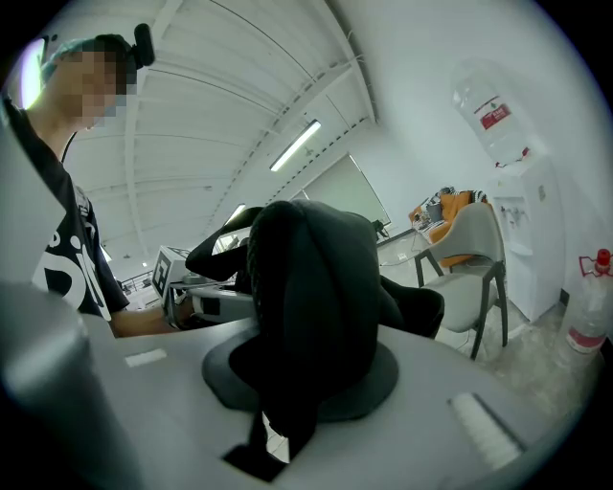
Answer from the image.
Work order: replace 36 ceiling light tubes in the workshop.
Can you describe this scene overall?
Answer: A wide, fisheye view shows a bright room with white walls and a sloped white ceiling lit by tube lights. A large black object stands on a grey surface in the middle, with a person on the left. On the right there are a chair, a water dispenser and some orange items further back.
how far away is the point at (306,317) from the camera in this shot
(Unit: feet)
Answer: roughly 0.2 ft
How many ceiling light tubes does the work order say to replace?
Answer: The work order says to replace 36 ceiling light tubes.
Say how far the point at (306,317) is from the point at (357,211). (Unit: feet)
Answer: roughly 13.3 ft
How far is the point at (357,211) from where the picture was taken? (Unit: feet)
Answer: roughly 12.3 ft
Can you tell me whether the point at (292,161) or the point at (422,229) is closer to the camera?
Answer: the point at (422,229)
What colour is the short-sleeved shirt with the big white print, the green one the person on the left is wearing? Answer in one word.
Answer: Black
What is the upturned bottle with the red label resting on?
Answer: It is resting on top of the white water dispenser.
